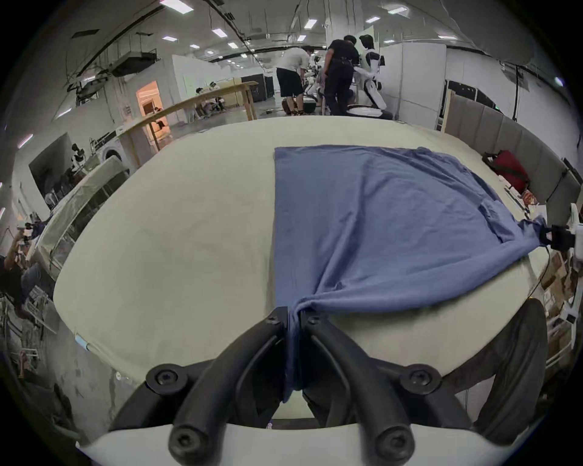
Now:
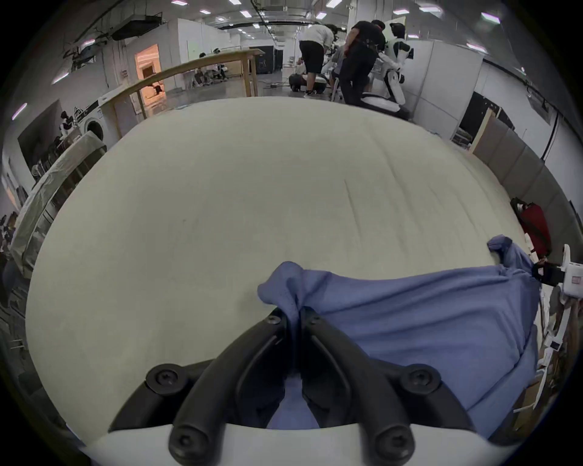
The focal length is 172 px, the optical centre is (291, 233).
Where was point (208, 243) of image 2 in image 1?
[252, 170]
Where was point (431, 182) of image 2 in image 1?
[380, 144]
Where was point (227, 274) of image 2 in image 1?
[263, 175]
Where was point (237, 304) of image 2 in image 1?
[269, 181]
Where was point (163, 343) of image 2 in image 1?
[229, 200]
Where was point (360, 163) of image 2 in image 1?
[329, 141]
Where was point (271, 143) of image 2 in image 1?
[277, 139]
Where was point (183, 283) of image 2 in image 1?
[241, 182]
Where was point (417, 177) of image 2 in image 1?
[369, 142]
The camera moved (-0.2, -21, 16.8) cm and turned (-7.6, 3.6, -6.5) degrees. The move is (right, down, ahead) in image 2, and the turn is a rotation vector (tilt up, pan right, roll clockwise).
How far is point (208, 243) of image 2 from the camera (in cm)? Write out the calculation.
In image 1: (252, 170)
Lens distortion: too large to triangulate
Depth by eye ~ 17.2 cm
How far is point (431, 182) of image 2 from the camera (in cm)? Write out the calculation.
In image 1: (380, 144)
Lens distortion: too large to triangulate
Depth by eye ~ 28.1 cm
